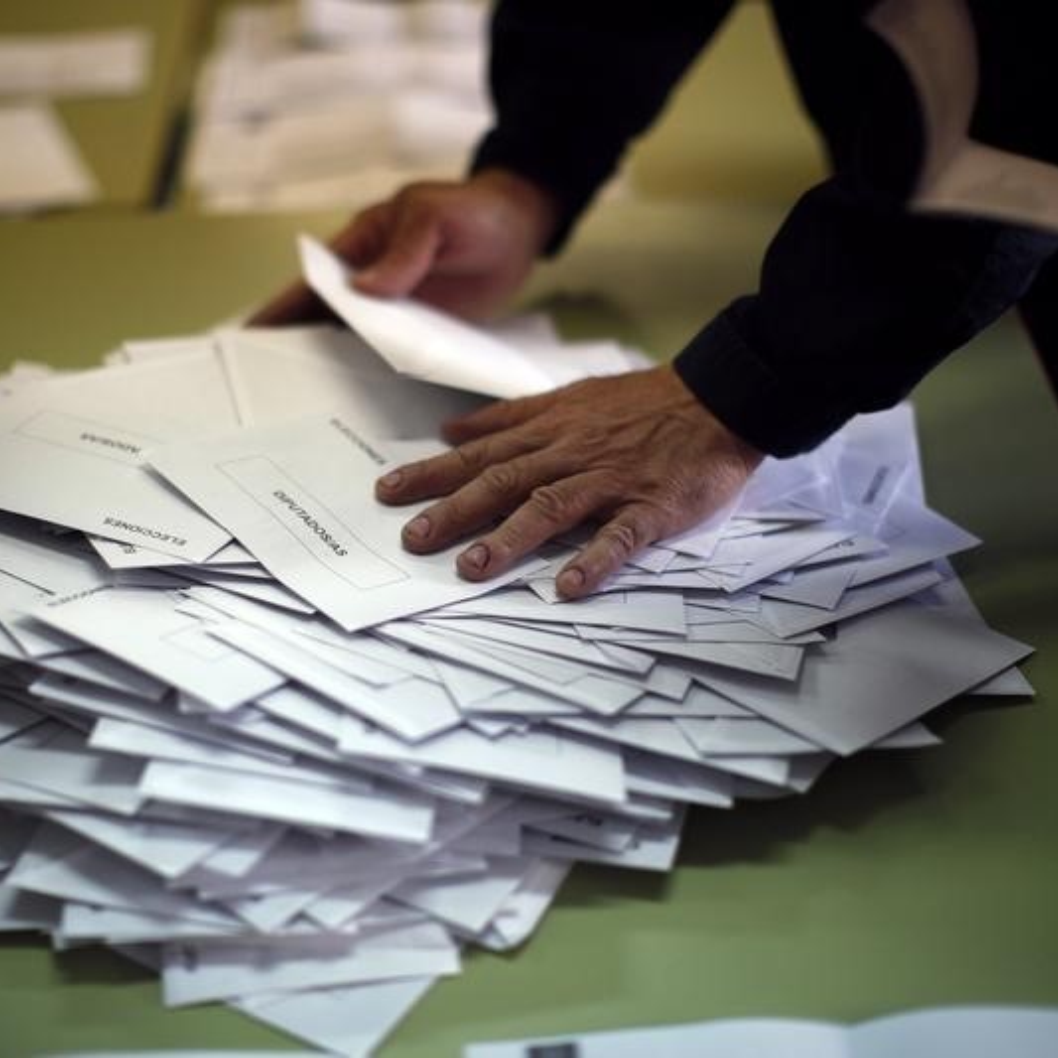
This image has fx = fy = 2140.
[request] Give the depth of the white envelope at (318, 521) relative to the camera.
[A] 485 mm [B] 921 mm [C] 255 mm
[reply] B
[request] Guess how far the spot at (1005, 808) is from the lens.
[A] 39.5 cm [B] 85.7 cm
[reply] B
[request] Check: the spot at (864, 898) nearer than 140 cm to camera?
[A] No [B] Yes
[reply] B
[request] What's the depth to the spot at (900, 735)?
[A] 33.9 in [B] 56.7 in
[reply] A
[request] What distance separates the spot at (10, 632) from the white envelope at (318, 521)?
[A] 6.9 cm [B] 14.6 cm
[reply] B
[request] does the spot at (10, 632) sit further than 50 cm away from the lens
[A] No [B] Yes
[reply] B
